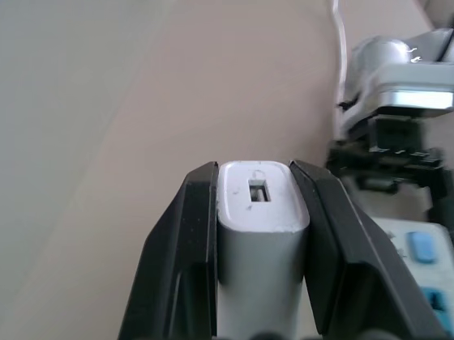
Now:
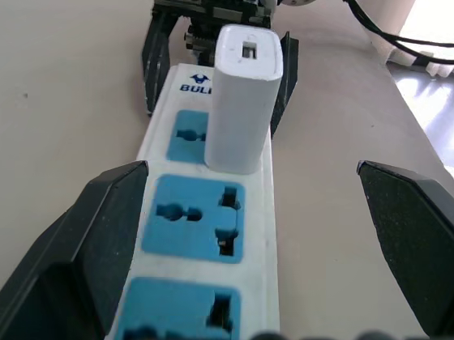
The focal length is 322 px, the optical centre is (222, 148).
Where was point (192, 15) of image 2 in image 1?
[363, 157]
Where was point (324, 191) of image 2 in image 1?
out of view
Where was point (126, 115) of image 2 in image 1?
hidden
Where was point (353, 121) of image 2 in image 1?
out of view
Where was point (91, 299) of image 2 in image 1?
on the gripper
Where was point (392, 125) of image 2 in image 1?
out of view
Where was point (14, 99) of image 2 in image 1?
hidden
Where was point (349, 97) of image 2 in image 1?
out of view
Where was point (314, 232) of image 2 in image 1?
out of view
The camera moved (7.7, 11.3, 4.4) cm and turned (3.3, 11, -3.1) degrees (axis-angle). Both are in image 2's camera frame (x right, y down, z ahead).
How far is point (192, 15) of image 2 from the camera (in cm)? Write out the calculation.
In image 1: (363, 157)
Lens distortion: small
Corrected for the turn = (363, 157) rotated by (-3.3, -11, 3.1) degrees = (294, 180)
Disparity in y = 180 - 15 = 165 px
Pixels from centre = 180 - 148 = 32 px
Depth = (focal length · move down - pixels from centre · move ahead) / disparity = (322 · 11.3 - 32 · 4.4) / 165 = (3638.6 - 140.8) / 165 = 3497.8 / 165 = 21.2 cm
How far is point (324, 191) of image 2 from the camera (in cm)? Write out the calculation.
In image 1: out of view, so can't triangulate
Depth by eye ≈ 16.7 cm
